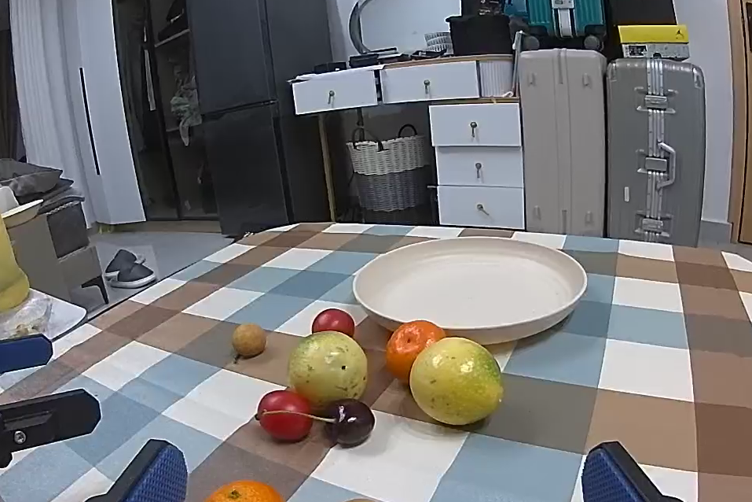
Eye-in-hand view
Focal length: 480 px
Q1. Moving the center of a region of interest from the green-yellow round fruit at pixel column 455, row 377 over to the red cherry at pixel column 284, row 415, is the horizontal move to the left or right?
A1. left

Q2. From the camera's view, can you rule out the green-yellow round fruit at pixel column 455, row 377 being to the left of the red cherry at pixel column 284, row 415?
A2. yes

